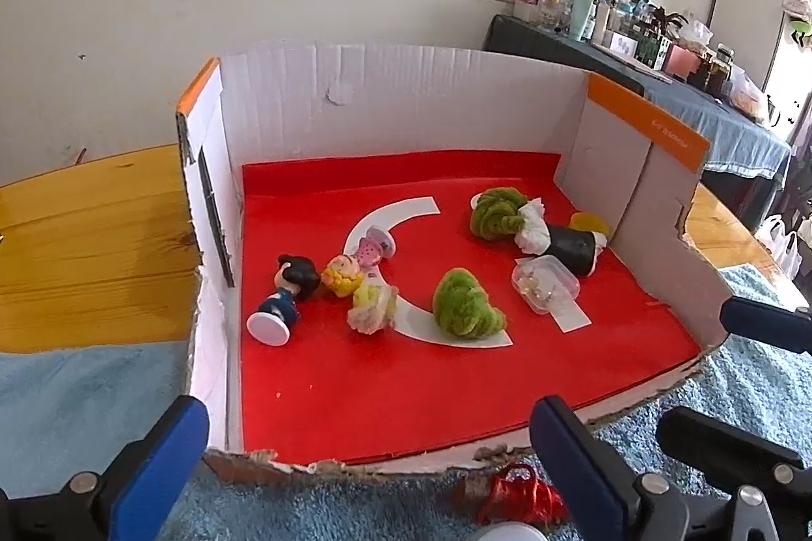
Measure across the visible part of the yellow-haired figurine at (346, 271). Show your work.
Real size ~ 2.1 cm
Endpoints: (329, 289), (357, 261)
Apparent size = sqrt((357 - 329)**2 + (289 - 261)**2) = 40 px
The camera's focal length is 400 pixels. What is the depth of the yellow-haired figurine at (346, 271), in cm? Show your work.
Distance from the camera = focal length * real size / apparent size = 400 * 2.1 / 40 = 21.0 cm
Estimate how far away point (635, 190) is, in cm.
23.5
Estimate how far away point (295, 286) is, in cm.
20.4
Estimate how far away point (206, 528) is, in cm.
12.9
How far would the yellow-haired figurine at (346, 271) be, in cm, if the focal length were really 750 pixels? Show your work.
Distance from the camera = focal length * real size / apparent size = 750 * 2.1 / 40 = 39.4 cm
